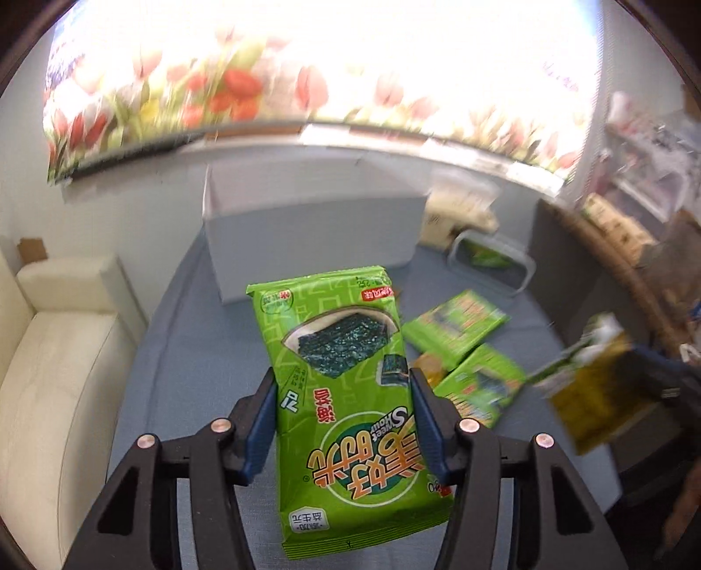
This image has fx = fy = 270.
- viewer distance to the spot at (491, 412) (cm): 22.4
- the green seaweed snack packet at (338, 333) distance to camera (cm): 12.4
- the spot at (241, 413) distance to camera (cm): 8.7
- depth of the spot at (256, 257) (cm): 29.2
